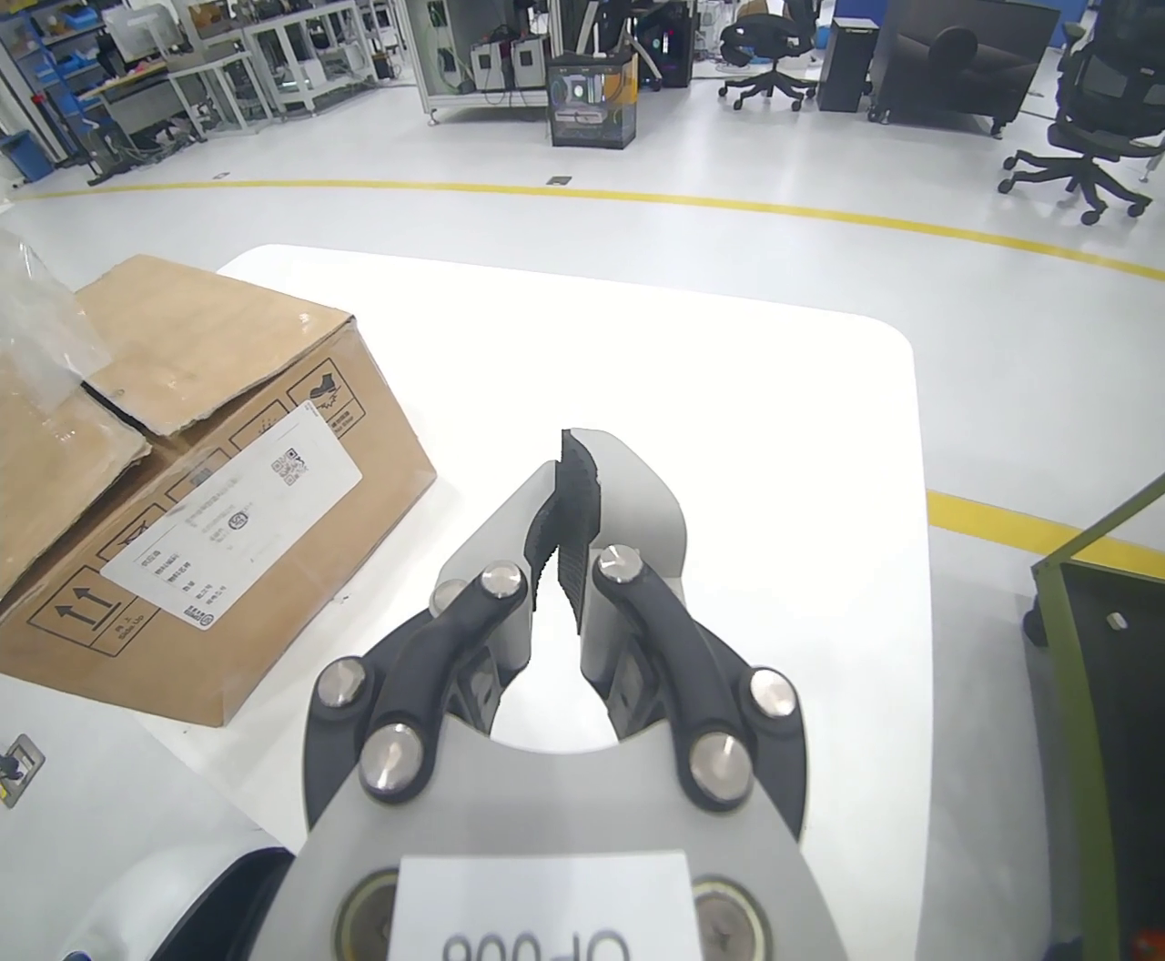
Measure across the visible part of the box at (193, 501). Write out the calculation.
True size ~ 27.4 cm
Edges: (137, 708), (253, 285)
Size in the image = sqrt((253 - 137)**2 + (708 - 285)**2) = 439 px
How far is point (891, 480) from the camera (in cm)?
33.9
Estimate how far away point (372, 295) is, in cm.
59.7
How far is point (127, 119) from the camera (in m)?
3.401
